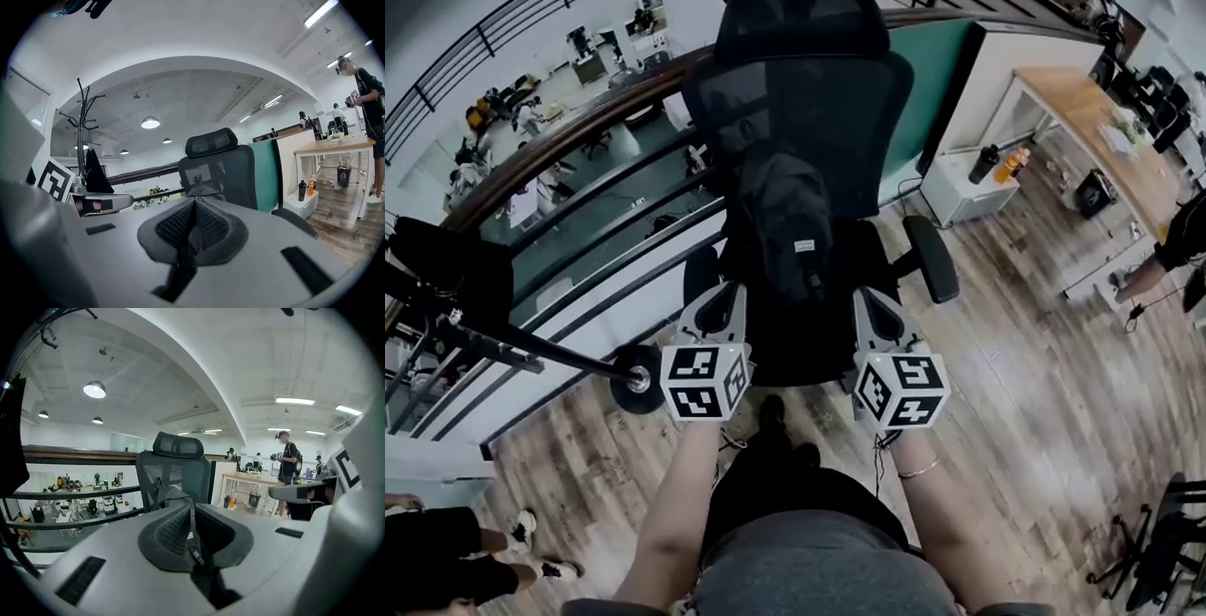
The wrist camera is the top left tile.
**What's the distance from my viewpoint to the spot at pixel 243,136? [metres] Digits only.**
5.99

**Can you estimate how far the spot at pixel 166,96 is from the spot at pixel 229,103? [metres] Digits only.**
2.99

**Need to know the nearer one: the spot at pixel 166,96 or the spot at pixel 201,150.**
spot at pixel 201,150

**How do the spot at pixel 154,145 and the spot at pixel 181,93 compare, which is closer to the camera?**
spot at pixel 181,93

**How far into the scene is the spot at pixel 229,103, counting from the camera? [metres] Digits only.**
4.02

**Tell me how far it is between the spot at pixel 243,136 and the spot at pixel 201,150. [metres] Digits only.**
6.41

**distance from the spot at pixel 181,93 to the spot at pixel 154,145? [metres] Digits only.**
3.63

